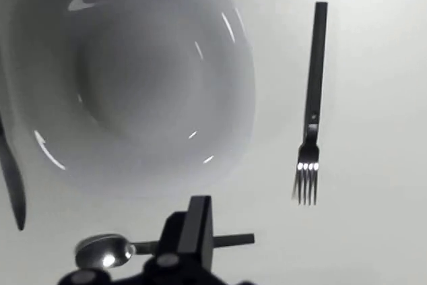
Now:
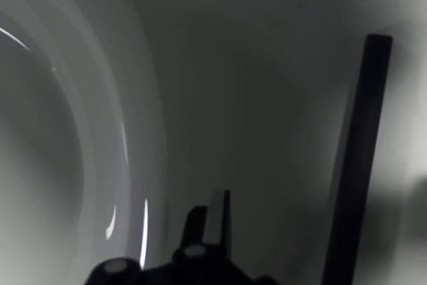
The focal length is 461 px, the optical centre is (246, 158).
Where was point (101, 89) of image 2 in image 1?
[220, 38]
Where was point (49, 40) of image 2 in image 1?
[193, 19]
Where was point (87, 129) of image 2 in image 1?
[212, 57]
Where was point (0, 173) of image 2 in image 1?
[172, 82]
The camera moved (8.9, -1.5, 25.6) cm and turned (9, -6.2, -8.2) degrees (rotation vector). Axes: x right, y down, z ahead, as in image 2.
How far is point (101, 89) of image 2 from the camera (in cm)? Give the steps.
In image 1: (220, 38)
Lens distortion: small
Corrected for the turn = (220, 38) rotated by (-9, 6.2, 8.2) degrees = (282, 114)
Shift in x = 282 - 101 = 181 px
Pixels from centre = 282 - 246 = 36 px
Depth = (focal length * move right - pixels from centre * move ahead) / shift = (461 * 8.9 - 36 * 25.6) / 181 = (4102.9 - 921.6) / 181 = 3181.3 / 181 = 17.6 cm
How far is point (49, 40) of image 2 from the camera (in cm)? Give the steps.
In image 1: (193, 19)
Lens distortion: small
Corrected for the turn = (193, 19) rotated by (-9, 6.2, 8.2) degrees = (258, 93)
Shift in x = 258 - 49 = 209 px
Pixels from centre = 258 - 246 = 12 px
Depth = (focal length * move right - pixels from centre * move ahead) / shift = (461 * 8.9 - 12 * 25.6) / 209 = (4102.9 - 307.2) / 209 = 3795.7 / 209 = 18.2 cm
